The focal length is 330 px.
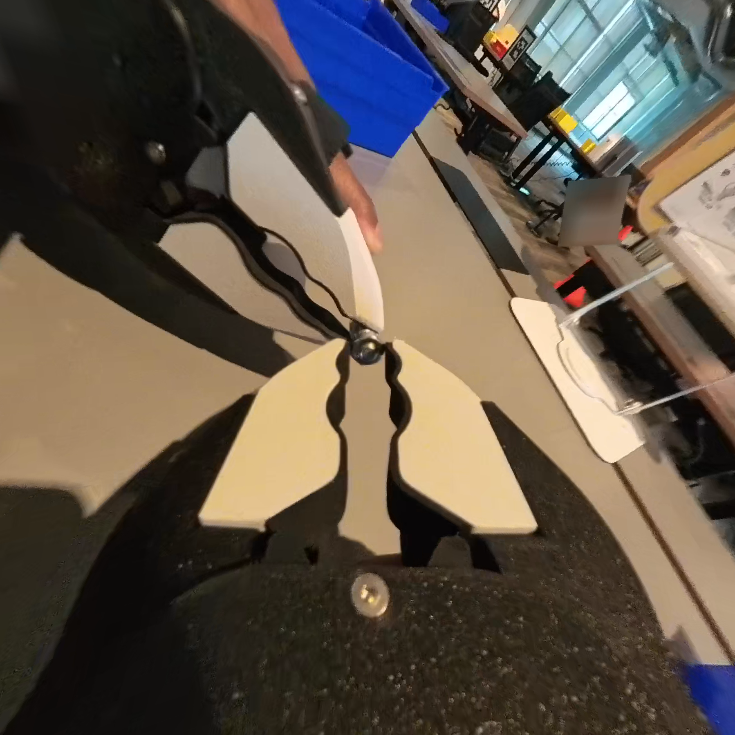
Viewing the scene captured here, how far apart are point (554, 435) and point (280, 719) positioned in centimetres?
35.8

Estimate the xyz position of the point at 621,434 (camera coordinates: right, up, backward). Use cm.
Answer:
(31.7, -8.3, -41.1)

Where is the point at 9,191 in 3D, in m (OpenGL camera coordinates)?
(-0.184, 0.091, -0.169)

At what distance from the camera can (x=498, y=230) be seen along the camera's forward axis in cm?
56.4

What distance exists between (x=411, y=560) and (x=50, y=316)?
0.716ft

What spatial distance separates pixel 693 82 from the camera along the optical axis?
188.36 inches

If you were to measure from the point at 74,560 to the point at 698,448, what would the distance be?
1.754m

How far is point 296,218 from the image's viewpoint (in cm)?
11.9

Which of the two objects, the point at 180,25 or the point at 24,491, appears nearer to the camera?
the point at 180,25

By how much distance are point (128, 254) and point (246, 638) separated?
8.28 inches

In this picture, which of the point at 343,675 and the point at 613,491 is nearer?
the point at 343,675

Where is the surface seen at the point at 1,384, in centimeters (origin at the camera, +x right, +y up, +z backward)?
(-14.5, -0.6, -13.1)

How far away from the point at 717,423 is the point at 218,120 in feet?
5.751

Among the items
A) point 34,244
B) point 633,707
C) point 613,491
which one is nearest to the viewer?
point 633,707

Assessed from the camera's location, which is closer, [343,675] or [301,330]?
[343,675]

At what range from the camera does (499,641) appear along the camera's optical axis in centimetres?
4.4

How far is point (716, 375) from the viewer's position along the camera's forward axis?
1.434m

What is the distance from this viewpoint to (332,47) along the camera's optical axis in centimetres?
30.9

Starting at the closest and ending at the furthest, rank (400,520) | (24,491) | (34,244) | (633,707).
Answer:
(633,707) → (400,520) → (24,491) → (34,244)

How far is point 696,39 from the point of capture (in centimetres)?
455.1

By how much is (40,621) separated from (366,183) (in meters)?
0.424

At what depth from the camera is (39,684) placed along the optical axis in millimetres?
102

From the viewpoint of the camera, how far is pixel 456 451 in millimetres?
77
